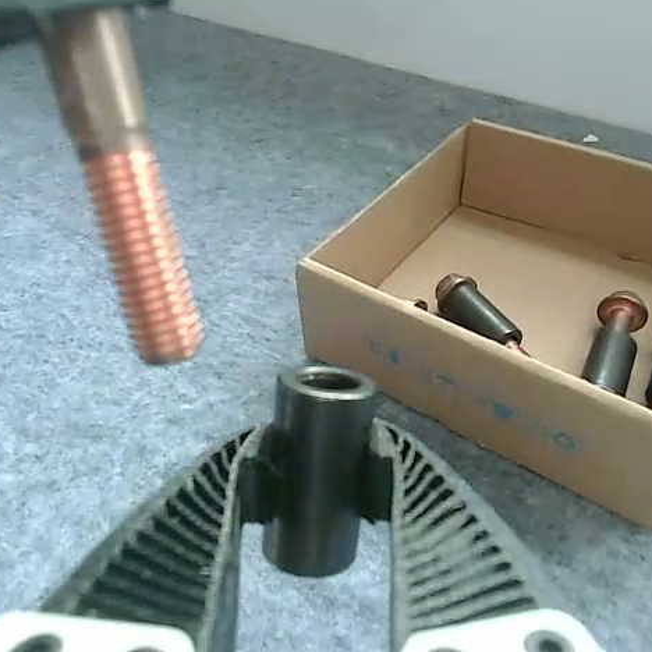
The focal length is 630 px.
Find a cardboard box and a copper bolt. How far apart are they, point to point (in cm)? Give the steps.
Cardboard box: at (556, 226), depth: about 33.6 cm
Copper bolt: at (89, 53), depth: about 7.3 cm
Difference in the image plane: about 14.0 cm
Depth difference = 33.6 - 7.3 = 26.3 cm
Distance = sqrt(difference in the image plane^2 + depth difference^2) = sqrt(14.0^2 + 26.3^2) = 29.8 cm
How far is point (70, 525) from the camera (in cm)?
22.2
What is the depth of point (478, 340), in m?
0.209
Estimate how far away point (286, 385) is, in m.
0.112
